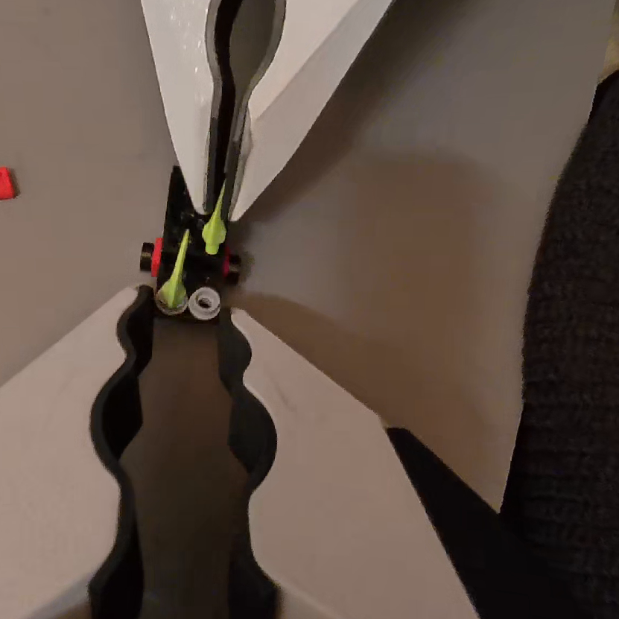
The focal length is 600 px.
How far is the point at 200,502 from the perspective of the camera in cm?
14.4

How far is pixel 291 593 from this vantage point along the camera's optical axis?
0.067 m

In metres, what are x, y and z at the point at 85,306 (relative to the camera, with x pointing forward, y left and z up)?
(0.149, 0.059, 0.000)

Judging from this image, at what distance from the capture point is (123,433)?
0.090 meters

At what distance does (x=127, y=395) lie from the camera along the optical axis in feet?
0.313

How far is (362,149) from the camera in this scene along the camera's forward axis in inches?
7.96

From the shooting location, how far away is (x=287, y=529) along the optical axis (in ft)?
0.248

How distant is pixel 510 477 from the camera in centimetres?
19.0

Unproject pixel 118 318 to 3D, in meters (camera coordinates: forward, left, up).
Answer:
(0.117, 0.039, -0.002)

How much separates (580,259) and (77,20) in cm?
16.9

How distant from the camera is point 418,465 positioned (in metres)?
0.090

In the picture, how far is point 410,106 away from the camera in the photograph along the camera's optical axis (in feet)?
0.710

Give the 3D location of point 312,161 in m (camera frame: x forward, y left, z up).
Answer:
(0.193, 0.001, 0.044)
